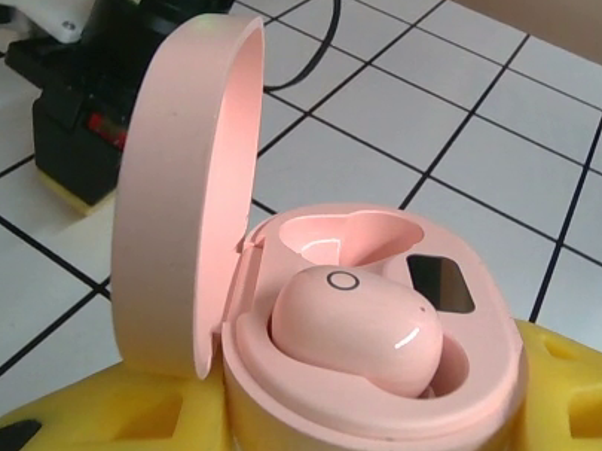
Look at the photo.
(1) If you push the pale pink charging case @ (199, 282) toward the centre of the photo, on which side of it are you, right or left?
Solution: left
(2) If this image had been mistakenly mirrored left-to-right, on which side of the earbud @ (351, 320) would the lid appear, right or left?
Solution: right
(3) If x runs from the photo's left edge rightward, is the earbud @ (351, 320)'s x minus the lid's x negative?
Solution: no
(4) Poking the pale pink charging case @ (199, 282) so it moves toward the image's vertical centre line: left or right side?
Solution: left
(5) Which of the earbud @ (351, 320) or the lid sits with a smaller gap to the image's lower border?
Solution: the earbud
